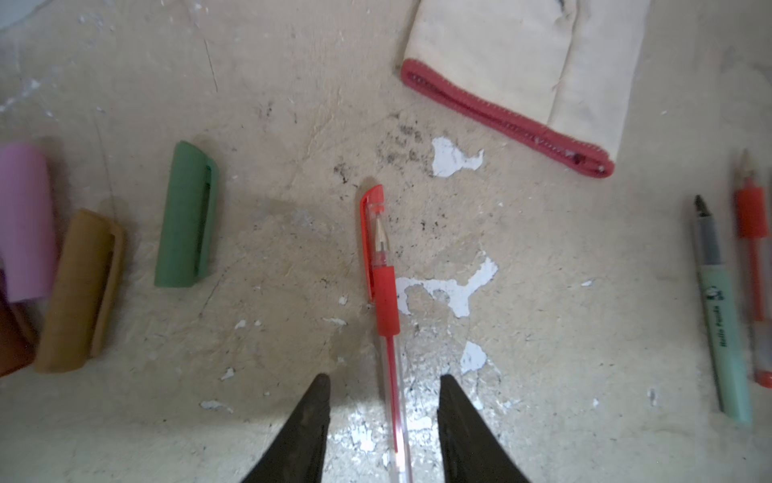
In the wrist camera image, what side-to-side and up-down translation aligns the tool tip with the red pen @ (x=386, y=309)? Tell me briefly.
0.2 centimeters right and 0.6 centimeters up should do it.
In tool terms, how much left/right and up/down until the tool tip points at the gold cap @ (x=79, y=293)? Tell me briefly.
Jog 11.4 centimeters left and 2.5 centimeters up.
Project the fingertip-to-gold cap @ (x=79, y=293) vector onto the approach axis: how long is it? Tell me briefly.
Approximately 2.3 centimeters.
Is the green cap @ (x=186, y=217) left or right of the gripper, and by how much? Tell me briefly.
Something like 8.0 centimeters left.
Robot, how far forward along the gripper's pointing direction is the red pen @ (x=386, y=309) from your fingertips? Tell me briefly.
3.5 centimeters along the approach axis.
Do the fingers need to come up or go down in the wrist cam's view to aim at the green cap @ (x=186, y=217)? Tell me briefly.
I'd say up.
